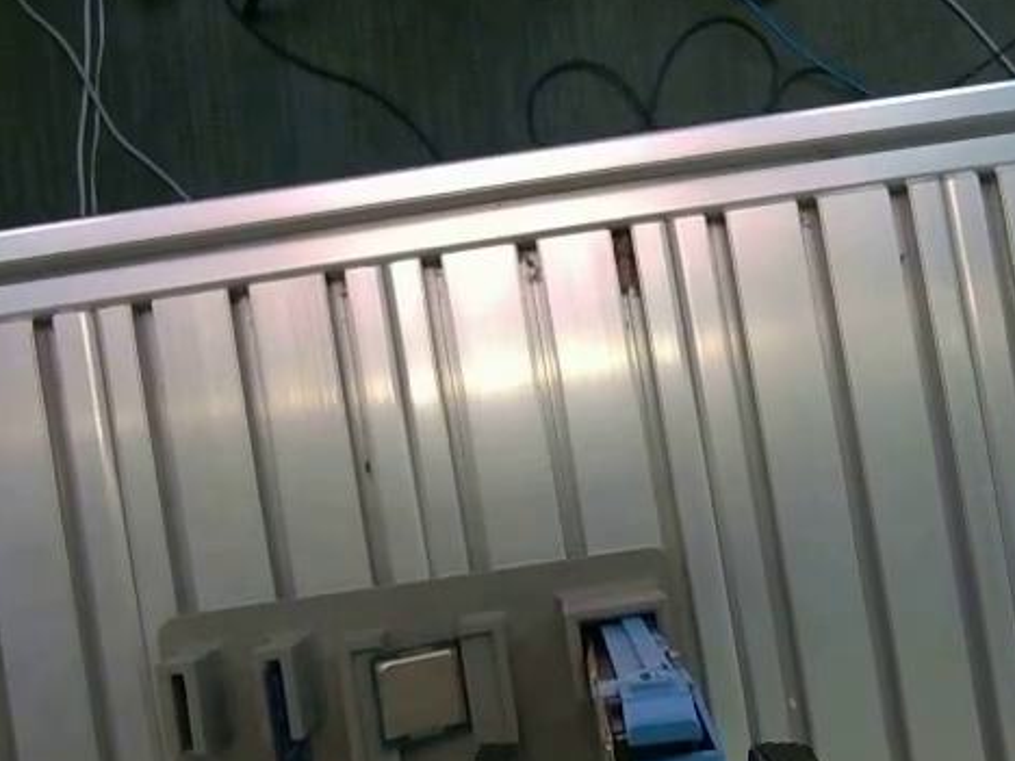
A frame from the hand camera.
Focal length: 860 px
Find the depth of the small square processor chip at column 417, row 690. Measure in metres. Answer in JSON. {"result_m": 0.33}
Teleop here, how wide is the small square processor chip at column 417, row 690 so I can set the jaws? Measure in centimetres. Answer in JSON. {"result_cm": 3}
